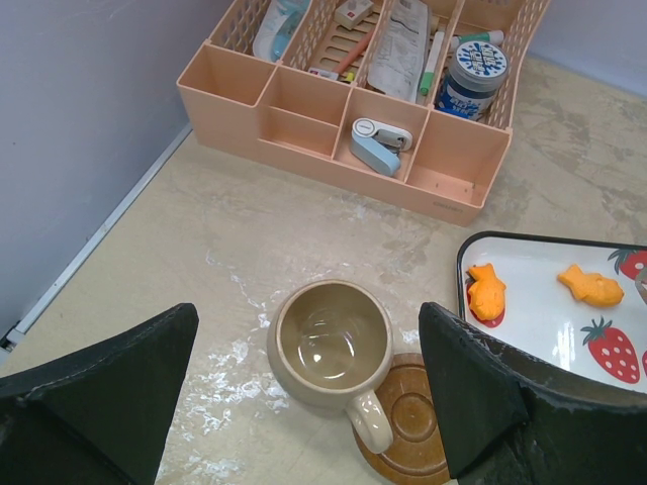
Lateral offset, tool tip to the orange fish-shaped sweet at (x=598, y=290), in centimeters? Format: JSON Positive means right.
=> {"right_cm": 28.3}
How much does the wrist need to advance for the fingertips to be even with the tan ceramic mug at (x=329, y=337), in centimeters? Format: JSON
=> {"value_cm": 10.0}
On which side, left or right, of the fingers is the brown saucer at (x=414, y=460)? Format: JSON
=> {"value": "right"}
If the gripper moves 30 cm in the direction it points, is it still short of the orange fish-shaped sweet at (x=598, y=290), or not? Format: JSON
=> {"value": false}
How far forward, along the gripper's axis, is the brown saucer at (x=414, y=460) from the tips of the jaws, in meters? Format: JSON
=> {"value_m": 0.006}
